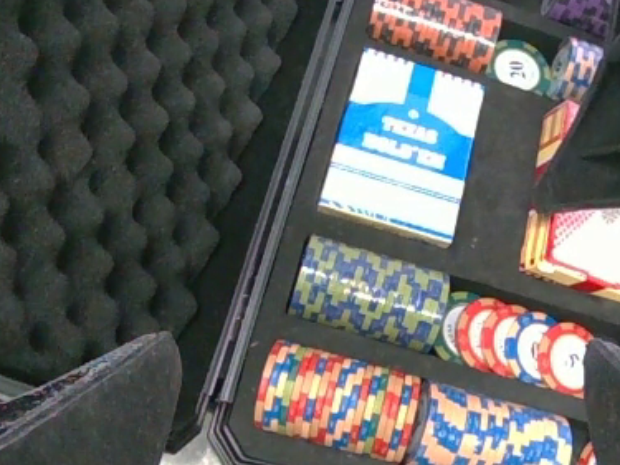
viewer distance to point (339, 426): 294mm.
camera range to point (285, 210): 338mm.
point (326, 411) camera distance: 293mm.
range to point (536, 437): 295mm.
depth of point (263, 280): 324mm.
